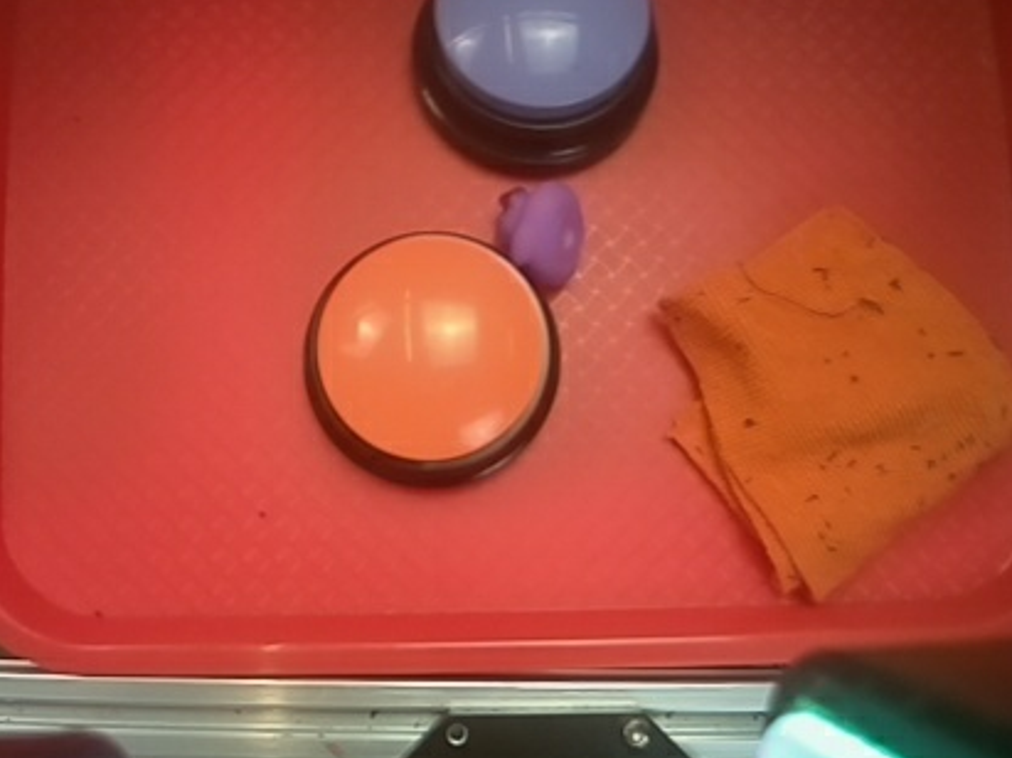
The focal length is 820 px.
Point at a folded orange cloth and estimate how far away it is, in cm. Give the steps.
Location: (845, 392)
Opposite edges: (730, 269), (929, 513)
Size in the image = sqrt((929 - 730)^2 + (513 - 269)^2) = 315 px
Physical size: about 10.4 cm
Distance = focal length * physical size / size in the image = 820 * 10.4 / 315 = 27.1 cm
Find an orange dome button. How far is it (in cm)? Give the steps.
Location: (429, 343)
Opposite edges: (341, 271), (519, 448)
Size in the image = sqrt((519 - 341)^2 + (448 - 271)^2) = 251 px
Physical size: about 8.0 cm
Distance = focal length * physical size / size in the image = 820 * 8.0 / 251 = 26.1 cm
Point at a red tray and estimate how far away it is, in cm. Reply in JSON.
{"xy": [163, 552], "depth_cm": 28.1}
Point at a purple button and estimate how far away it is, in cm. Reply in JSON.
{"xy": [540, 15], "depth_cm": 25.9}
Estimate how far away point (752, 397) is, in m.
0.264
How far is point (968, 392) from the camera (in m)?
0.256
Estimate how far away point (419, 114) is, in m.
0.291
